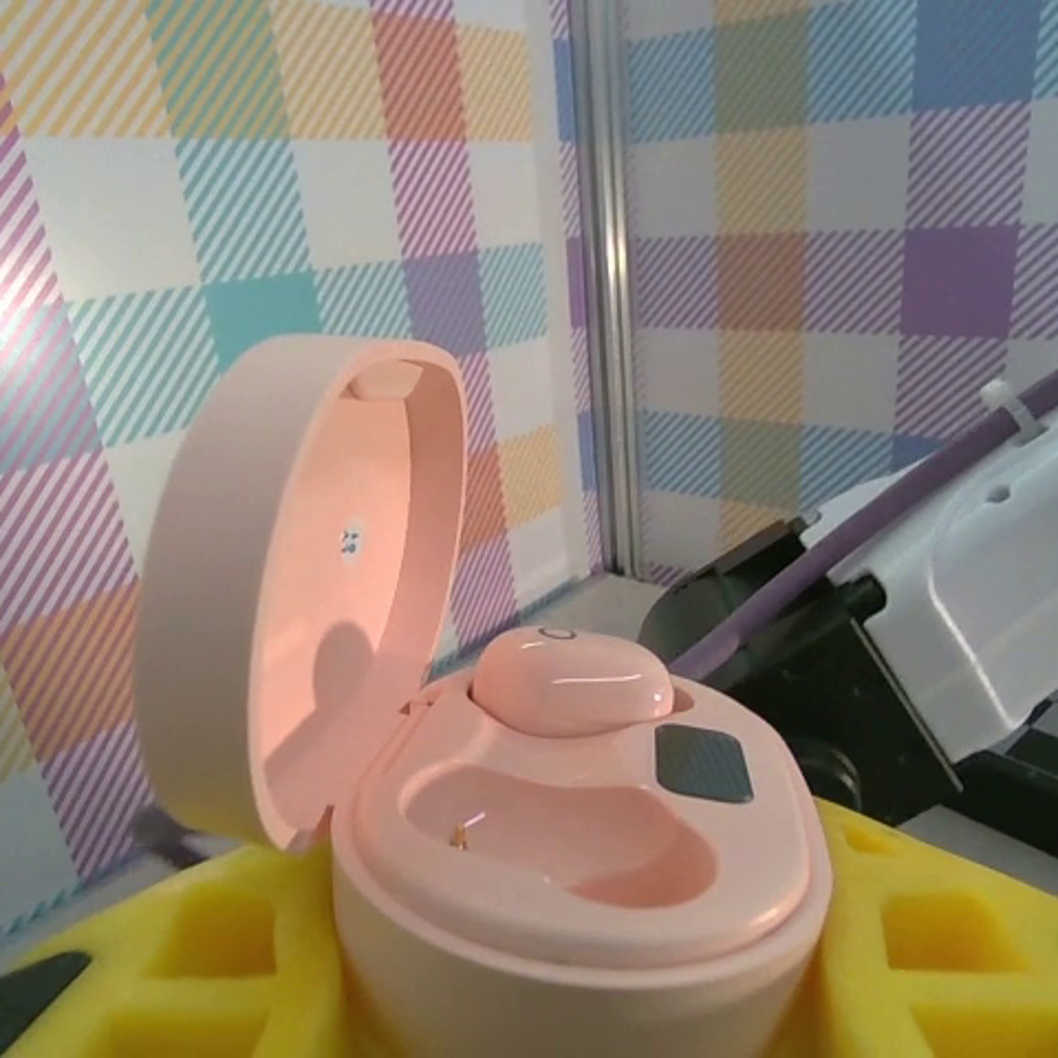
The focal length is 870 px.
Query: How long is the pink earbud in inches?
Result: 0.8 inches
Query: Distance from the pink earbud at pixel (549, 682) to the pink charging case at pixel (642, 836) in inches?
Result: 0.8 inches
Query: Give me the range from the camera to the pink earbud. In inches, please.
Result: 3.3 inches
